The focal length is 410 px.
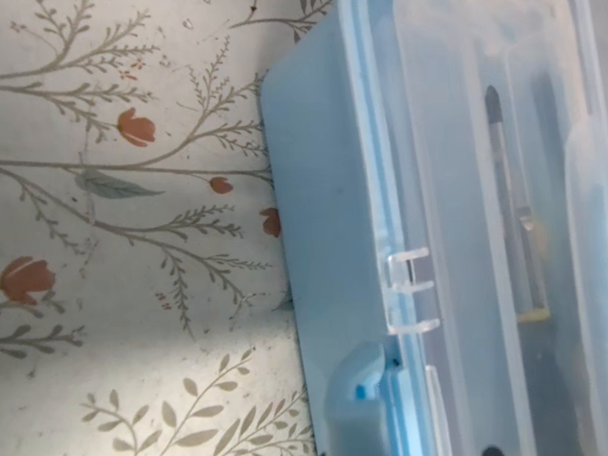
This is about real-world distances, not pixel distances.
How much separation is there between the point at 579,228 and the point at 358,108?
66 millimetres

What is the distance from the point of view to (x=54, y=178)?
14.6cm

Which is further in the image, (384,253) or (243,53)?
(243,53)

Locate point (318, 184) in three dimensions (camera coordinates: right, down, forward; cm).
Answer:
(0.6, -1.4, 14.8)

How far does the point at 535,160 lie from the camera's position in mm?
89

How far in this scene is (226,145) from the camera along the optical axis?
0.174 metres

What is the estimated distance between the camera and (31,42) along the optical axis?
0.148 metres

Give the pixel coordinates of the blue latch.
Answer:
(360,422)

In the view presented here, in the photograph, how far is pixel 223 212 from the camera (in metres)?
0.170

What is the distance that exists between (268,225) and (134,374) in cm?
6.6

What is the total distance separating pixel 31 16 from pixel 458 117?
0.130 meters

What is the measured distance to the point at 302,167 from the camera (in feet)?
0.517

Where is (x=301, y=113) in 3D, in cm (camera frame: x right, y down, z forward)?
(0.1, -3.8, 15.4)

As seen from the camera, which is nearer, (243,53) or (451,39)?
(451,39)

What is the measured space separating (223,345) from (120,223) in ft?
0.169

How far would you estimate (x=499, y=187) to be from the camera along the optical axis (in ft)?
0.317

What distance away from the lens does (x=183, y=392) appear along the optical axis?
15.5 cm

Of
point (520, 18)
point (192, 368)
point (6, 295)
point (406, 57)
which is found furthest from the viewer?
point (192, 368)
